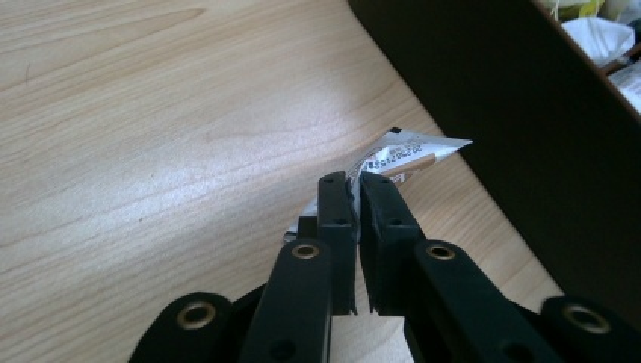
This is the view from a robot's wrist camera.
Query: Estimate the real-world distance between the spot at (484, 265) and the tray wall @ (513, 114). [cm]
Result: Best guess: 6.0 cm.
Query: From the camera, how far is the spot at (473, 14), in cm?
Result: About 10.7 cm.
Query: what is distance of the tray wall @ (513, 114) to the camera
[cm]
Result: That's 11.2 cm.
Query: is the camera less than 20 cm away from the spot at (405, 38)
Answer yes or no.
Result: Yes
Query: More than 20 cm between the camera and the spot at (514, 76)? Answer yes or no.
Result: No
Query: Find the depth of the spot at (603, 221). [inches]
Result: About 4.1 in.
